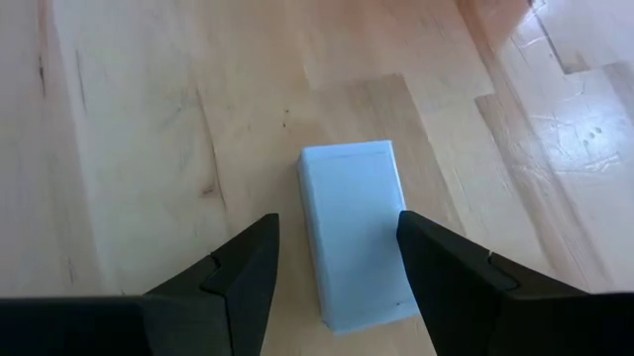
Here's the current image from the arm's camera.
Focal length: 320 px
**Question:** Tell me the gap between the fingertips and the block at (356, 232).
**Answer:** Approximately 0.005 meters

